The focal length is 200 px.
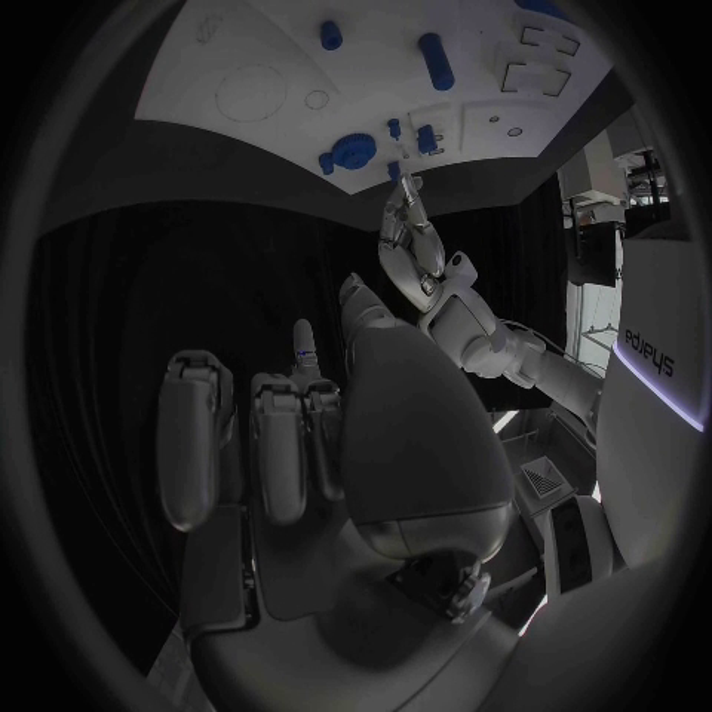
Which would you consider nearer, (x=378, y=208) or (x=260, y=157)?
(x=260, y=157)

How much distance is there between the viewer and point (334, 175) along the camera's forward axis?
0.956 feet

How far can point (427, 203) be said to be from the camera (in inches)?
20.71

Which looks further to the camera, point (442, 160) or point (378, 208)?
point (378, 208)

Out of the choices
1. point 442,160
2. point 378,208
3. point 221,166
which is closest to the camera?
point 221,166

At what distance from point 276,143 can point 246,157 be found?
42 mm

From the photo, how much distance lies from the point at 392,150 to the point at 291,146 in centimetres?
15.2

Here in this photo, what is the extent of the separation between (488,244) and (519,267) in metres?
0.282

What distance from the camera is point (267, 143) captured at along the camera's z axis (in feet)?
0.555

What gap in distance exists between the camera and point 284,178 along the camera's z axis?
26.2 centimetres

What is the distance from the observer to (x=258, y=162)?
19.9cm

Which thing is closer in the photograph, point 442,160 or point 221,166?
point 221,166

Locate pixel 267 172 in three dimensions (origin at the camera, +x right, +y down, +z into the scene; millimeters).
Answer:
(-123, -214, 230)

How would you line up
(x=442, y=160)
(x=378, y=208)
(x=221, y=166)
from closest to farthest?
1. (x=221, y=166)
2. (x=442, y=160)
3. (x=378, y=208)

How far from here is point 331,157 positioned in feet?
0.738

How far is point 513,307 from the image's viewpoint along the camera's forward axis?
1.163 metres

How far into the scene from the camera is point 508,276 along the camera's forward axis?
1.132 metres

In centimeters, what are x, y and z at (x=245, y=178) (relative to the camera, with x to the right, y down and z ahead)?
(-15.5, -20.6, 22.3)

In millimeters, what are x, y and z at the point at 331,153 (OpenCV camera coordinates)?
(-28, -227, 225)

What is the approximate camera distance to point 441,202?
1.680 feet

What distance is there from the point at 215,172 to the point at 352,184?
9.88 inches

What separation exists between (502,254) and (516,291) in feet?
0.803

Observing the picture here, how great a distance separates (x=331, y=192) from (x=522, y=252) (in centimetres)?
147.9
